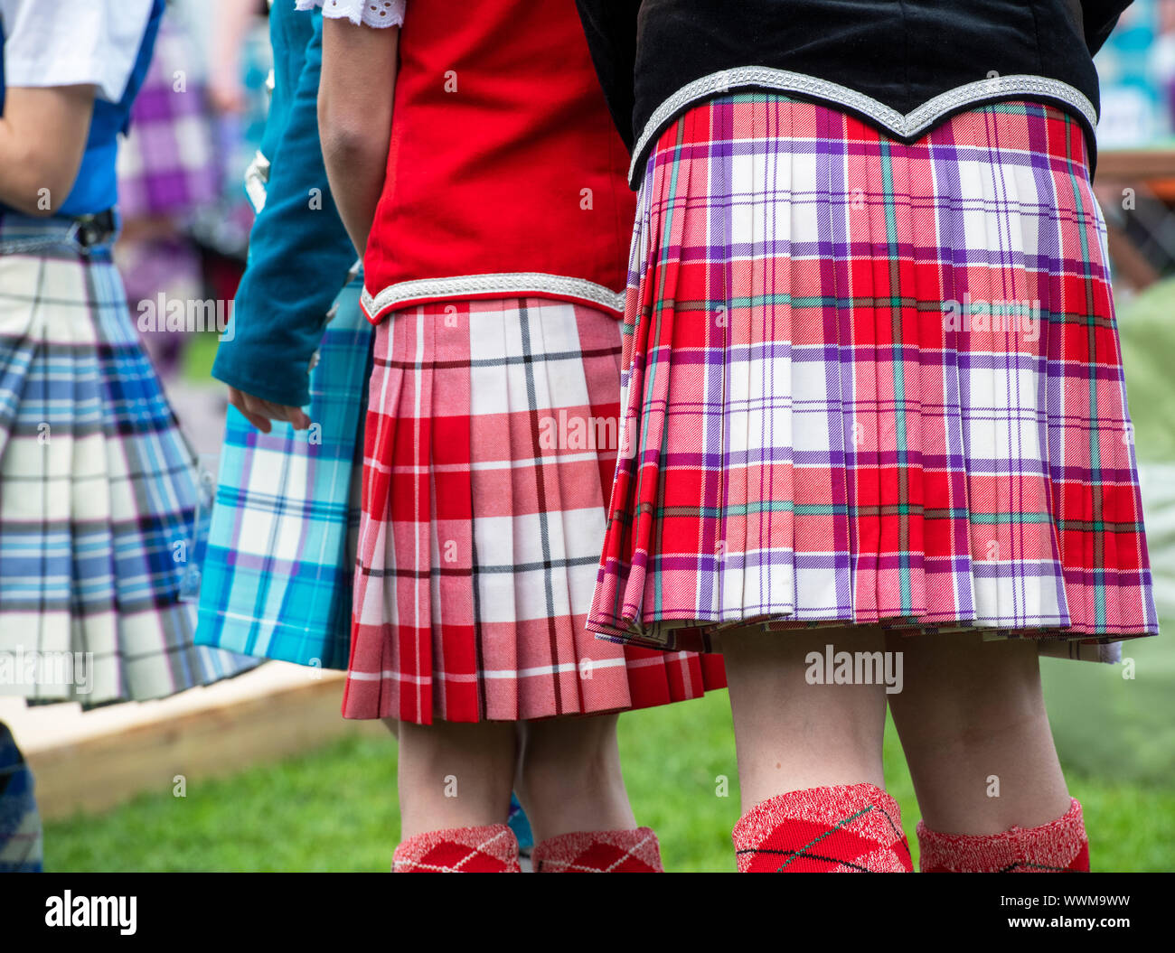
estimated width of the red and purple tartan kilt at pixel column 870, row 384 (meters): 0.4
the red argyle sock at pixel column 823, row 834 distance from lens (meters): 1.5
